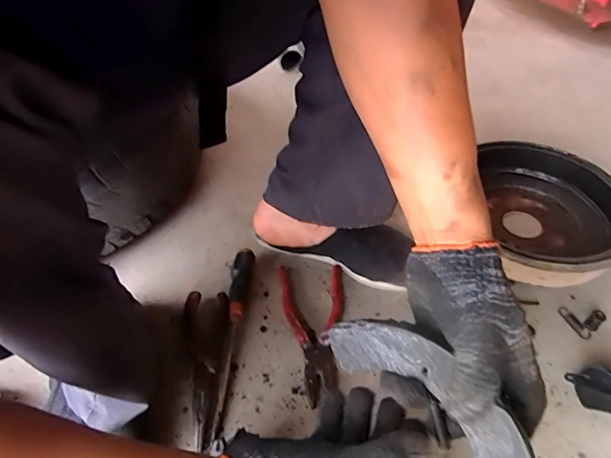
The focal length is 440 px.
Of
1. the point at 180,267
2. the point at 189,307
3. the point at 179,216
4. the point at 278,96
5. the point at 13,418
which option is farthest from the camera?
the point at 278,96

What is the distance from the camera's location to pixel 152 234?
2.210 ft

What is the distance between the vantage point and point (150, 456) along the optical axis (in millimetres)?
279

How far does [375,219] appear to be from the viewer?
0.563 meters

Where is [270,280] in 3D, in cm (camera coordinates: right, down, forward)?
(-4.8, 7.2, 61.0)

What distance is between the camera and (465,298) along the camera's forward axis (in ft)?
0.953

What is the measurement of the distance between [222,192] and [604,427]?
0.610 meters

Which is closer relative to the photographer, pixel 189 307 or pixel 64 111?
pixel 64 111

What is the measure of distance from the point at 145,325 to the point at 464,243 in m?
0.343

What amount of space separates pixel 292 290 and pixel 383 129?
0.313 meters

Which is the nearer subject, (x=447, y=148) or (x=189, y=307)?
(x=447, y=148)

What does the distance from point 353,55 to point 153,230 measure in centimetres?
46.9

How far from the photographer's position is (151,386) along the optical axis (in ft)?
1.323

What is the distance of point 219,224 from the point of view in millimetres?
688

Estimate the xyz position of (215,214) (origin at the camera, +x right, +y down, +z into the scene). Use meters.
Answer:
(-0.145, -0.023, 0.706)

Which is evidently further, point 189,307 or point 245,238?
point 245,238

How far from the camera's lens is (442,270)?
307 millimetres

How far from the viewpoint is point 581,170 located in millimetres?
666

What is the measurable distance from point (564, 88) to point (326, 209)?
797mm

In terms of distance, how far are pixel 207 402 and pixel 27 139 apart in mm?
362

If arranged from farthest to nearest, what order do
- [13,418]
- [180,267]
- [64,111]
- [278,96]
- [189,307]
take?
[278,96] > [180,267] > [189,307] > [13,418] > [64,111]

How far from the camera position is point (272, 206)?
1.910 ft

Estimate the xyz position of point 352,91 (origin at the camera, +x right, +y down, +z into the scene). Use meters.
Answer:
(0.037, -0.106, 0.335)
